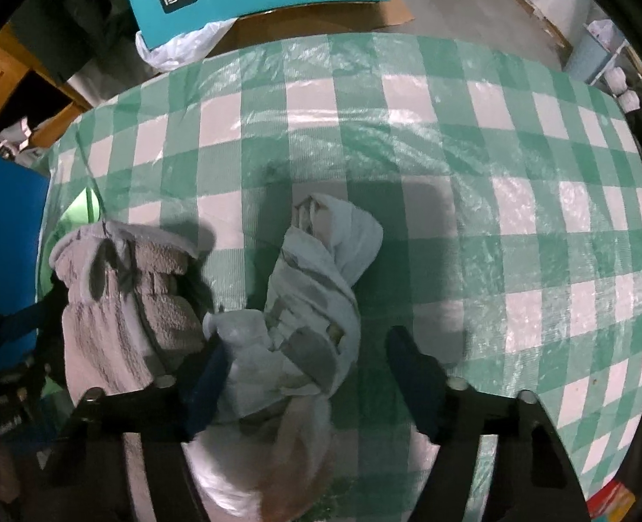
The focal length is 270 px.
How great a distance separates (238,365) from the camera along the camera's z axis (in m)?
0.097

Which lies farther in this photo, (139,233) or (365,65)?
(365,65)

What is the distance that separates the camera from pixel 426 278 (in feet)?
0.439

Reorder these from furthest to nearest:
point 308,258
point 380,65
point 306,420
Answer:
point 380,65
point 308,258
point 306,420

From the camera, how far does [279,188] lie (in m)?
0.143

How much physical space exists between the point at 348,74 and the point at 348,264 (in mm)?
117

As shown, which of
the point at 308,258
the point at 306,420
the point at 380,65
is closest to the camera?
the point at 306,420

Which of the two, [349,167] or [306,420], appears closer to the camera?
[306,420]

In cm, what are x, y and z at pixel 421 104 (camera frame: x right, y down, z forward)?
(6.2, -9.5, 13.4)

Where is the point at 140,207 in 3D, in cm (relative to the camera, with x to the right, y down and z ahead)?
(-12.2, -3.7, 14.9)

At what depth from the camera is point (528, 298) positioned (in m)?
0.124

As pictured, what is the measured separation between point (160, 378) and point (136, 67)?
791 millimetres

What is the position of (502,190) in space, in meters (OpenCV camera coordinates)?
(0.109, -0.042, 0.130)

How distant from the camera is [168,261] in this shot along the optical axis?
109mm

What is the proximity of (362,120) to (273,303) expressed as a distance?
0.112 metres

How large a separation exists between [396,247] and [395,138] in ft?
0.205

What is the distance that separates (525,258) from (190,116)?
23.3 centimetres

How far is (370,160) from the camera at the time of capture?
13.9 centimetres

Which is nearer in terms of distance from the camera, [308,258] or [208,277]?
[308,258]

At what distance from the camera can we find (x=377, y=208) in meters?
0.138

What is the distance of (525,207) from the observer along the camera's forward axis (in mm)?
127

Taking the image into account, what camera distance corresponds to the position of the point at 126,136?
0.493ft

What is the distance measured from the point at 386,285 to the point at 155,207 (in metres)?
0.150
